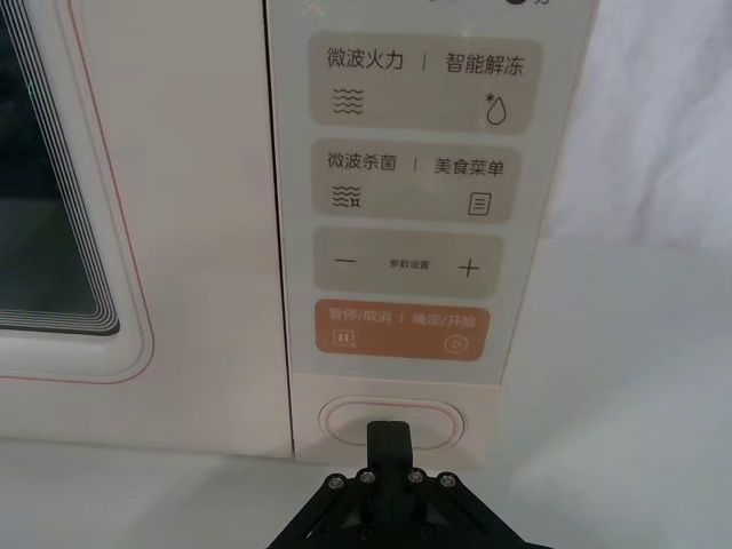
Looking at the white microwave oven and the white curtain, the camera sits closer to the white microwave oven.
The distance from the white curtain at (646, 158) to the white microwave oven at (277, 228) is 46.9 cm.
